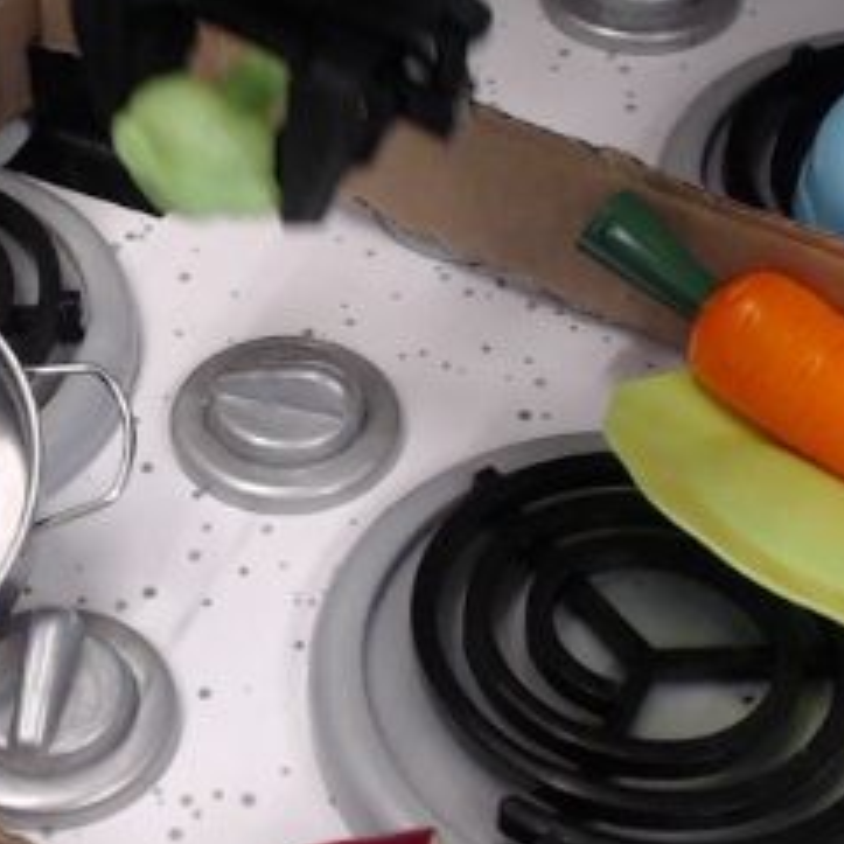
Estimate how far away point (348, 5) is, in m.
0.392
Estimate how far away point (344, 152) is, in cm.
41.6
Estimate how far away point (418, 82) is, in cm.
40.5
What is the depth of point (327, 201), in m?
0.433
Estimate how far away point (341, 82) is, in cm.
40.1
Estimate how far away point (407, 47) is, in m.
0.410
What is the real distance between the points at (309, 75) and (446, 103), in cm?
2.6
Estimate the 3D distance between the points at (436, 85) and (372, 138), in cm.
4.2
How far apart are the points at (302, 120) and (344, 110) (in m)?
0.012
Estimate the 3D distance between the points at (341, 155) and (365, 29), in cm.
2.7
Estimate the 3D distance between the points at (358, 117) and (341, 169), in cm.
1.6
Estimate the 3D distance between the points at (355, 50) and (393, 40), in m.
0.008
